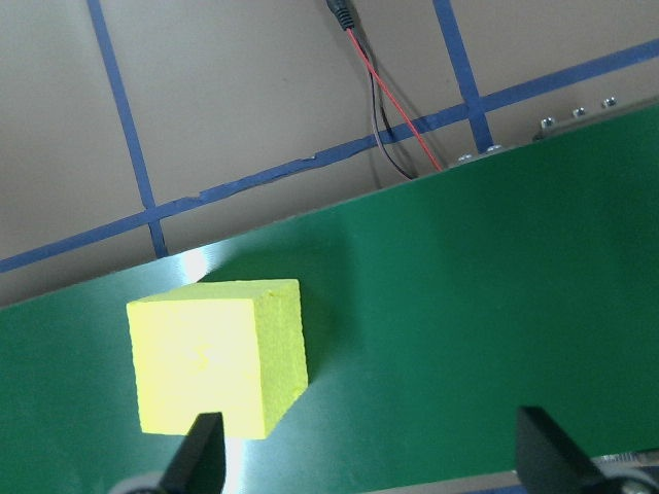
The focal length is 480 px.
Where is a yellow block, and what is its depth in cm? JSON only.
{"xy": [218, 347], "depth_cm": 20.8}
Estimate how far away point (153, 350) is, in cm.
21.7
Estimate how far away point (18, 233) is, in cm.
38.9
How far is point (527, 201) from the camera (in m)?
0.226
